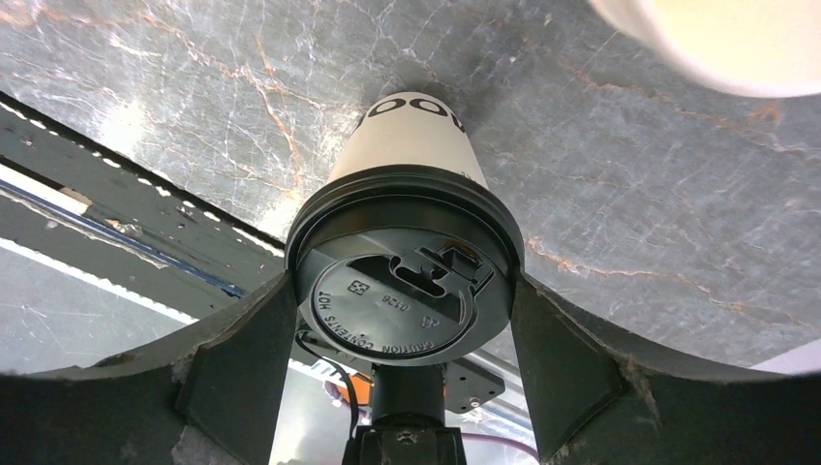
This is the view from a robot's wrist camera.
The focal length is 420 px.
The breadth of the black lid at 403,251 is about 75 millimetres.
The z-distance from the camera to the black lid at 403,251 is 128 millimetres.
